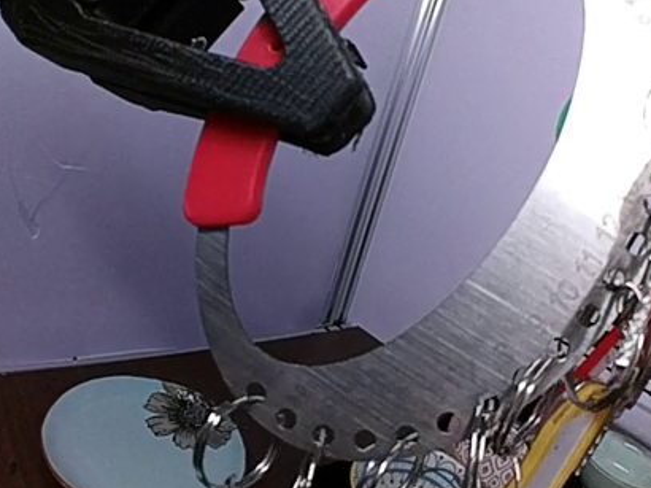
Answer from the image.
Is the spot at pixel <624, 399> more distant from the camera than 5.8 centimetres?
yep
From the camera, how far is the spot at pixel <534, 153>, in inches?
26.7 inches
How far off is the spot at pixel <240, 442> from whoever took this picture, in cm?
50.3 centimetres
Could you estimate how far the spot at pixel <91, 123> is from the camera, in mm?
552 millimetres
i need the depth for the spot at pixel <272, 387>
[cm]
10.4 centimetres
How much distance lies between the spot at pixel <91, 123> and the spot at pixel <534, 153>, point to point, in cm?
55.5 centimetres
